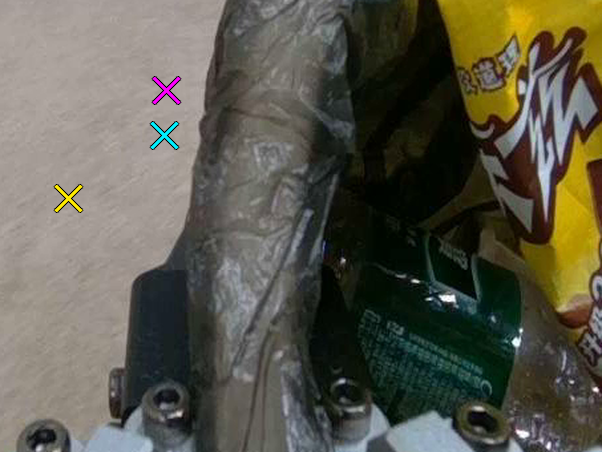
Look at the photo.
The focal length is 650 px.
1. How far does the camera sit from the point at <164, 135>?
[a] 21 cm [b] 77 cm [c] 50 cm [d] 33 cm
[b]
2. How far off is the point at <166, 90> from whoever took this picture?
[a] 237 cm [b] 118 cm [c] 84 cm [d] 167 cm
[c]
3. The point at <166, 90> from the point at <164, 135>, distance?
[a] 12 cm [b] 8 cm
[b]
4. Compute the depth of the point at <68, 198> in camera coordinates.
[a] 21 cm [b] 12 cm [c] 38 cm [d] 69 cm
[d]
